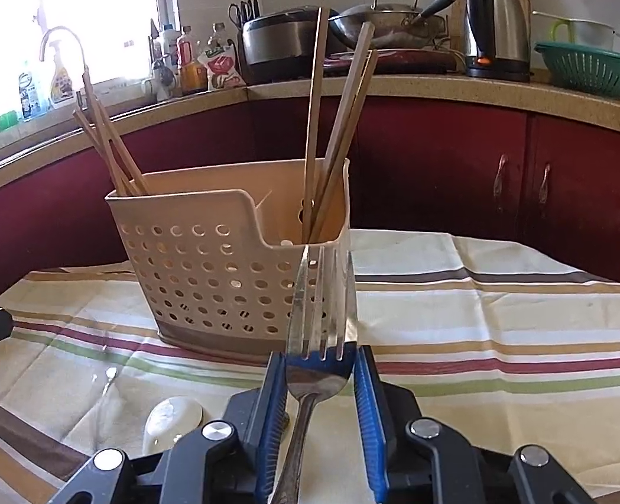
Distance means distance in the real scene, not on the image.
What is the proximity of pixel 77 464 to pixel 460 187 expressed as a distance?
0.673 m

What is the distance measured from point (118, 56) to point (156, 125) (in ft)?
2.528

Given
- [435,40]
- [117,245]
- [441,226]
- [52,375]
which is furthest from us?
[435,40]

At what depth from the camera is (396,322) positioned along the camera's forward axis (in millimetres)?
310

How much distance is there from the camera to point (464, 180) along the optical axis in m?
0.602

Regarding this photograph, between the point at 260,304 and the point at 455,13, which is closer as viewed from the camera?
the point at 260,304

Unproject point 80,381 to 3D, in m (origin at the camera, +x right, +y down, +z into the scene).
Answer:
(-0.217, 0.118, 0.275)

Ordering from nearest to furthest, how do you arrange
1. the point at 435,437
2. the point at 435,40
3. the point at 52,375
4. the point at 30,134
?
the point at 435,437 → the point at 52,375 → the point at 435,40 → the point at 30,134

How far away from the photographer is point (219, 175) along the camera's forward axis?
0.927 feet

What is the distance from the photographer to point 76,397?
257 millimetres

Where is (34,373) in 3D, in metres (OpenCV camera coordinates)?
(-0.292, 0.122, 0.284)

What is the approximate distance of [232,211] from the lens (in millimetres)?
223

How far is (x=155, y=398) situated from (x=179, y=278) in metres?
0.101

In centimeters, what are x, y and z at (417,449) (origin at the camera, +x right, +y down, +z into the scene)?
(2.4, 4.5, 7.1)

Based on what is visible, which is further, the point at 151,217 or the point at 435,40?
the point at 435,40

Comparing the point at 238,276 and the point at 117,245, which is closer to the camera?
the point at 238,276

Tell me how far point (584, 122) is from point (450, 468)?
0.575 meters

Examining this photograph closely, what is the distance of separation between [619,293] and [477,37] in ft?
1.843

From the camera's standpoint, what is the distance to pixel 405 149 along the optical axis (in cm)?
66.8

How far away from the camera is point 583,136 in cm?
42.0

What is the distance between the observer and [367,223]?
81.9 centimetres

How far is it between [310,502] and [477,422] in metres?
0.122

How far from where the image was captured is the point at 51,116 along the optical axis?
98.2 centimetres
